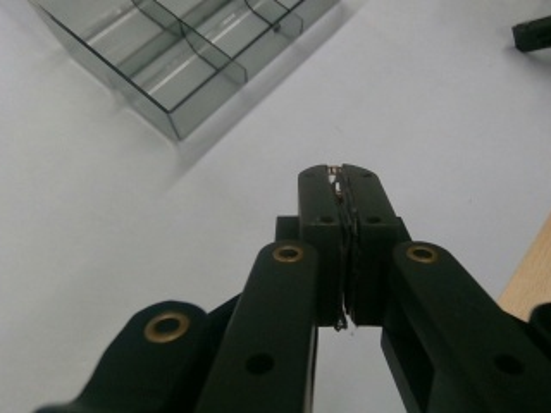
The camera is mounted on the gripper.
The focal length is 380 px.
**Question:** Can you tell how far the box at (x=178, y=59) is from the camera (centimeters)?
**Answer:** approx. 27.5cm

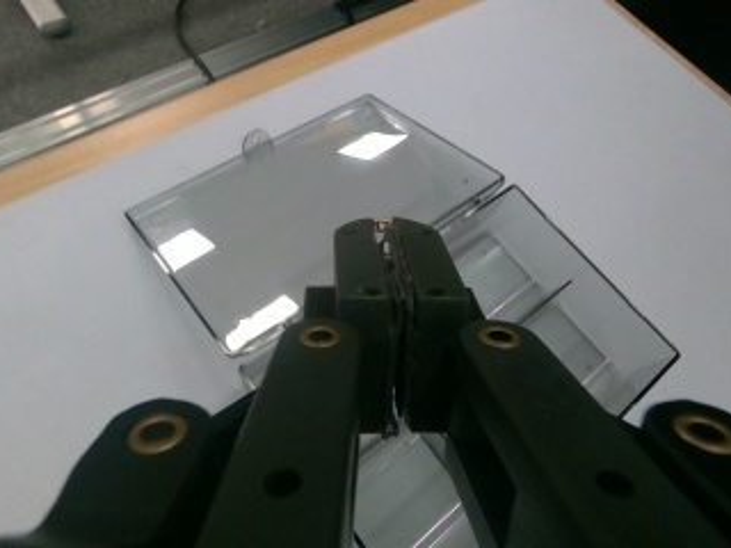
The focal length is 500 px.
**Question:** Can you tell how far the lid at (x=311, y=211) is from the camera (centimeters)?
**Answer:** approx. 30.3cm

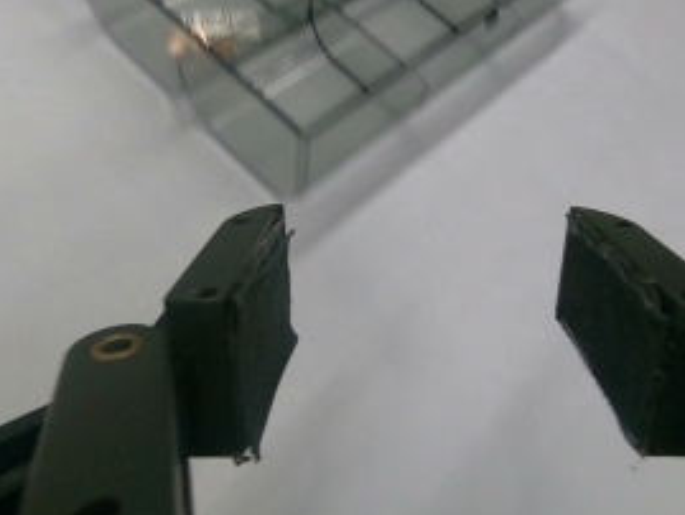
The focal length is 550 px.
**Question:** Can you tell how far the box at (x=334, y=44) is from the camera (centimeters)?
**Answer:** approx. 23.4cm

